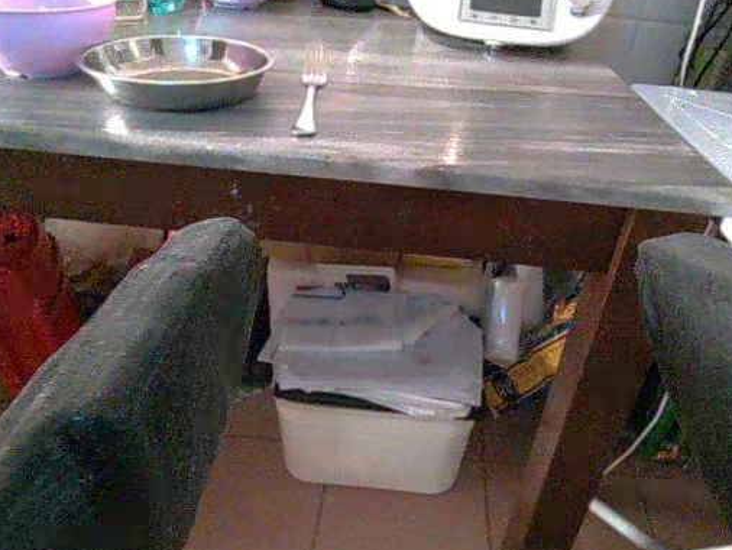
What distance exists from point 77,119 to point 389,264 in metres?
0.651

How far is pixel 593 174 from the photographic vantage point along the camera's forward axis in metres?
0.416

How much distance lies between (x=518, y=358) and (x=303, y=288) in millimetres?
393

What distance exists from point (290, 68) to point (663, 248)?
55.9cm

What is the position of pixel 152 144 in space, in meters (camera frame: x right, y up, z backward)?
(-0.154, 0.096, -0.428)

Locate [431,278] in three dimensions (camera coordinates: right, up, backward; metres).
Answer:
(0.119, -0.005, -1.042)

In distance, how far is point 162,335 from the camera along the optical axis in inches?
2.74

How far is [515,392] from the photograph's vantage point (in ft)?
3.452

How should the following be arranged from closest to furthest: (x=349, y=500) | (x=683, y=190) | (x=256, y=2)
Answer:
(x=683, y=190)
(x=256, y=2)
(x=349, y=500)

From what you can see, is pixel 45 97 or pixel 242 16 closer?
pixel 45 97

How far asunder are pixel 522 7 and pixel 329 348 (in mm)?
559

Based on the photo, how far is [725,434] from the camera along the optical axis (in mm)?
74

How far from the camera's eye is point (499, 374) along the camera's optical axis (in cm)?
103.5

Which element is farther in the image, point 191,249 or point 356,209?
point 356,209

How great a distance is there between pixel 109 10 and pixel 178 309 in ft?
1.775

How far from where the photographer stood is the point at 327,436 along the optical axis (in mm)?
976

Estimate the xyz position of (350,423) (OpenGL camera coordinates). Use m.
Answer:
(-0.023, -0.233, -0.944)

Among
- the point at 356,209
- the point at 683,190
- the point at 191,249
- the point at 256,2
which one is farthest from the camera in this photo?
the point at 256,2

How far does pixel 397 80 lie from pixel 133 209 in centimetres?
28.5

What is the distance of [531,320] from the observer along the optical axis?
103.0 cm

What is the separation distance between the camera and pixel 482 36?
71.0cm

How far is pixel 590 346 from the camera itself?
0.522m
